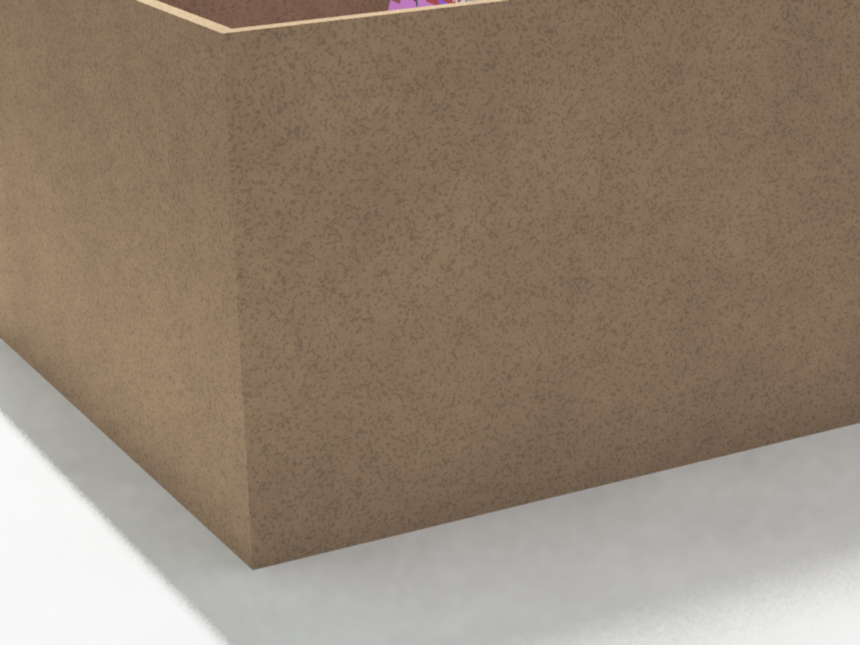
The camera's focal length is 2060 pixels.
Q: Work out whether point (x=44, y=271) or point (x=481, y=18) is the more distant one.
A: point (x=44, y=271)
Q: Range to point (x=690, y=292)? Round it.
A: 91 cm
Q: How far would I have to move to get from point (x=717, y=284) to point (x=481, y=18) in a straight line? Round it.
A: 18 cm
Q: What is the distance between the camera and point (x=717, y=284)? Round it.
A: 91 cm
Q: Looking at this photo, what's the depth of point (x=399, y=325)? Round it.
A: 84 cm
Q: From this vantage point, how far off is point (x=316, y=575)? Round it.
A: 83 cm
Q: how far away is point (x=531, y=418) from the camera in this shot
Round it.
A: 88 cm
